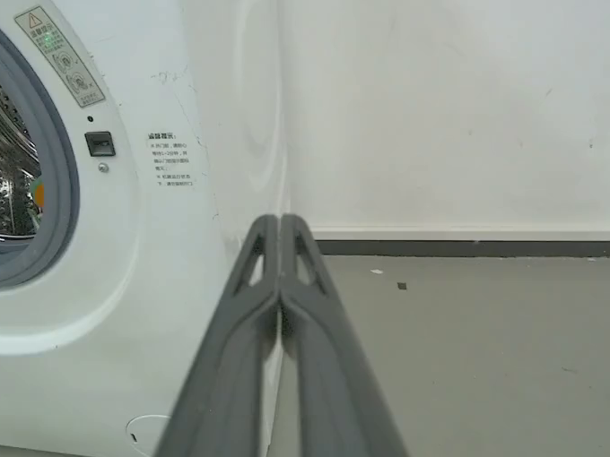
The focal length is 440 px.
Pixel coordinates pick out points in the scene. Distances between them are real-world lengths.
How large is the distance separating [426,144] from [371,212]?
0.596ft

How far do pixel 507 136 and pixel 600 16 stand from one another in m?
0.237

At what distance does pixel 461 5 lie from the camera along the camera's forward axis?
0.731 m

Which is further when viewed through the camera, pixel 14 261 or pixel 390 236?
pixel 390 236

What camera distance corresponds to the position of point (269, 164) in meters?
0.632

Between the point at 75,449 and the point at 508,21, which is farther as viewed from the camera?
the point at 508,21

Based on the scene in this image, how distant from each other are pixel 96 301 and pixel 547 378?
0.679 m

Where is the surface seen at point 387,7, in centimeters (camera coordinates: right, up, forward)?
(14.1, 37.6, 73.7)

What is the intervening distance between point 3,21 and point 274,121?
0.420m

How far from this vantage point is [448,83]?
0.799m

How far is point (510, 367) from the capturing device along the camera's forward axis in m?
0.747

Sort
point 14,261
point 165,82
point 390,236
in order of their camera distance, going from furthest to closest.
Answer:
point 390,236 → point 14,261 → point 165,82

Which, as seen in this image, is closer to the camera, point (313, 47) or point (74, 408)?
point (74, 408)

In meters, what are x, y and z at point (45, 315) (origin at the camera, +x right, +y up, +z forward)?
(-0.295, -0.100, 0.483)

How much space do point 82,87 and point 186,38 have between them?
10.6 cm

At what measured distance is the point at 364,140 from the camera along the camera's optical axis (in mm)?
865

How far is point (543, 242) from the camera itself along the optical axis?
94.9 cm

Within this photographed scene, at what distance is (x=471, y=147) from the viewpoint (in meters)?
0.860

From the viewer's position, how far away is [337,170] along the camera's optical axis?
2.960 ft

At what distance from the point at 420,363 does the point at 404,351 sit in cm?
3.4

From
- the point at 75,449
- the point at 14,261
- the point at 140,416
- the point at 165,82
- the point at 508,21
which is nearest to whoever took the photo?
the point at 165,82

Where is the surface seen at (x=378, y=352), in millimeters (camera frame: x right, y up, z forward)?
(125, -213, 782)

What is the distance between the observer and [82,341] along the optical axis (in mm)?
468
